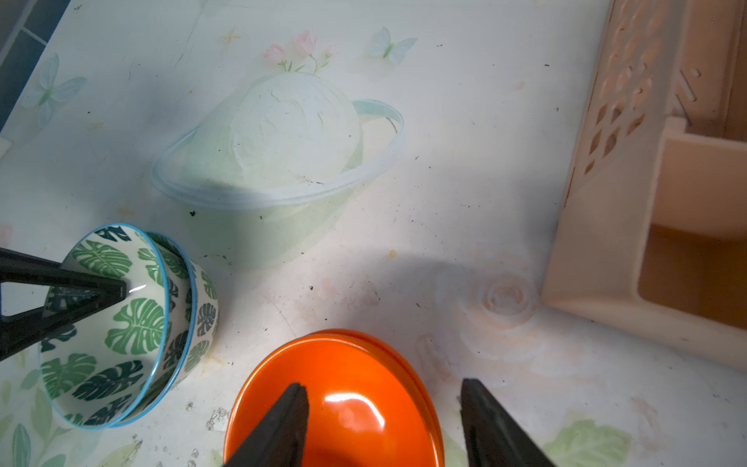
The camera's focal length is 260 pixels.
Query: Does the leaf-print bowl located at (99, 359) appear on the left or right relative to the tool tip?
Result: Left
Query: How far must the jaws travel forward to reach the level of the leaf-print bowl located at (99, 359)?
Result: Approximately 7.6 cm
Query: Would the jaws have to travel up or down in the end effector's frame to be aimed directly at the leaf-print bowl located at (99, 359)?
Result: Down
